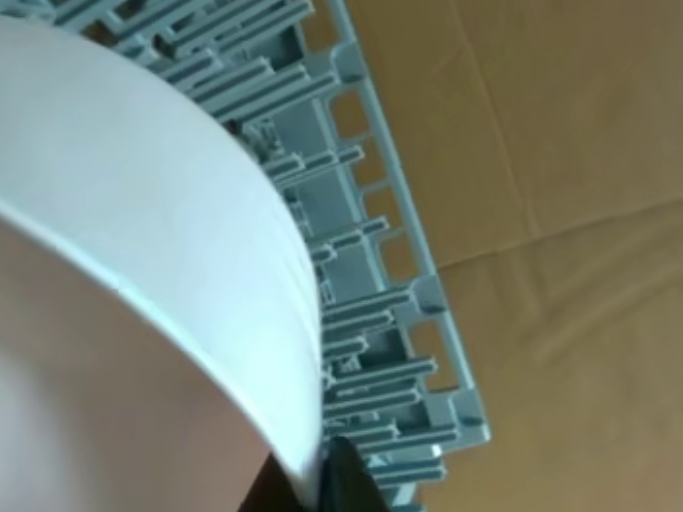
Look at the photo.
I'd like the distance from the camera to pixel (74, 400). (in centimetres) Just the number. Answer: 15.2
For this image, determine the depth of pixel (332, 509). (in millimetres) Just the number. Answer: 71
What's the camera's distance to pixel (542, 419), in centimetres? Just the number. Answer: 57.1
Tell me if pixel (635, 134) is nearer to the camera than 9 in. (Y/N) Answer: N
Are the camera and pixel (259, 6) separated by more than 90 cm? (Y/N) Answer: N
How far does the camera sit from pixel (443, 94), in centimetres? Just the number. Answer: 55.5
